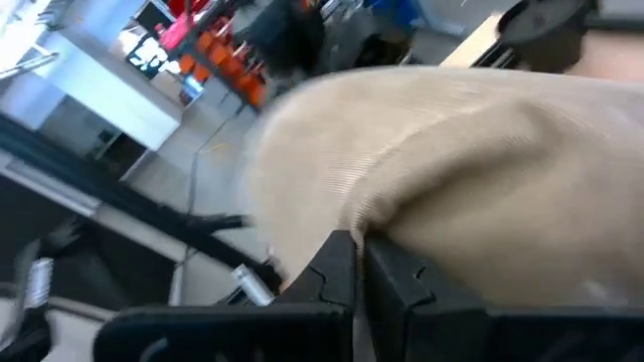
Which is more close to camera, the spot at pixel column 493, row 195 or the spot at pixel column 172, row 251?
spot at pixel column 493, row 195
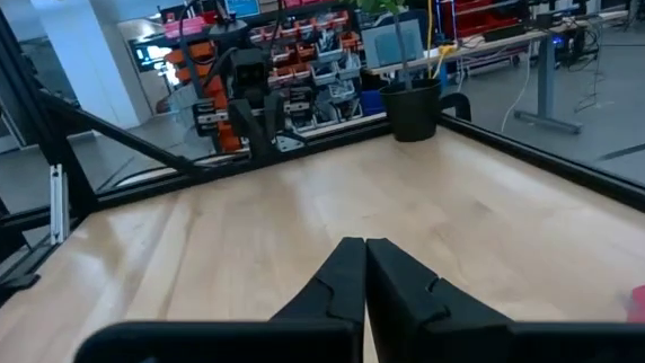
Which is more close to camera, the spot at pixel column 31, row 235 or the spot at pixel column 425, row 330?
spot at pixel column 425, row 330
